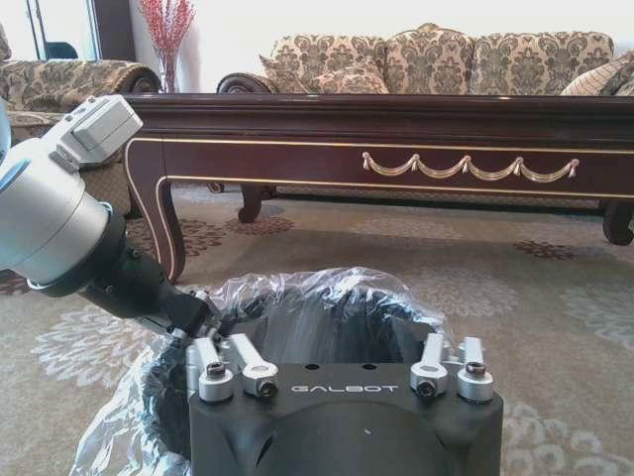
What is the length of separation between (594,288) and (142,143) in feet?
4.249

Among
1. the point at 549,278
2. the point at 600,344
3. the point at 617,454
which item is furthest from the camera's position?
the point at 549,278

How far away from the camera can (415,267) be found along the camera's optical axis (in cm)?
124.8

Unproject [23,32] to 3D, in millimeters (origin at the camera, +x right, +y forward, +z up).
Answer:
(-1987, 2645, 1432)

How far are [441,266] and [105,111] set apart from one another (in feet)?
3.813

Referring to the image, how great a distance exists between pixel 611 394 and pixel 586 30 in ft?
8.609

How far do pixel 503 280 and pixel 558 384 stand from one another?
48.2 cm

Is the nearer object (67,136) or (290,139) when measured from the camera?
(67,136)

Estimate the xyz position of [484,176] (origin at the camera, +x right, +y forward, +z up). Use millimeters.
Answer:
(378, 848, 142)

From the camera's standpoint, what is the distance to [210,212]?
187.7 cm

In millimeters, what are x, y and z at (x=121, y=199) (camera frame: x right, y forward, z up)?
(-794, 1603, 170)

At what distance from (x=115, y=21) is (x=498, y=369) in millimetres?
3146

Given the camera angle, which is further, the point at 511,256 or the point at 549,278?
the point at 511,256

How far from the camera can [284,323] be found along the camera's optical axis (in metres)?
0.353

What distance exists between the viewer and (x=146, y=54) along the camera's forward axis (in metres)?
2.904

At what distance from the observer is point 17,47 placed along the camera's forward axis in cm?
267.5

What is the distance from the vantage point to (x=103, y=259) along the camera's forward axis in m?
0.235

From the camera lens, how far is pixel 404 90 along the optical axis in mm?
2398

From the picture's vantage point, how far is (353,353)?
333 millimetres

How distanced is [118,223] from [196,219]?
61.43 inches

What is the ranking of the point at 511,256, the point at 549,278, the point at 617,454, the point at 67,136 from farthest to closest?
the point at 511,256 > the point at 549,278 > the point at 617,454 > the point at 67,136

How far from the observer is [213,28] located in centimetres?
277.7
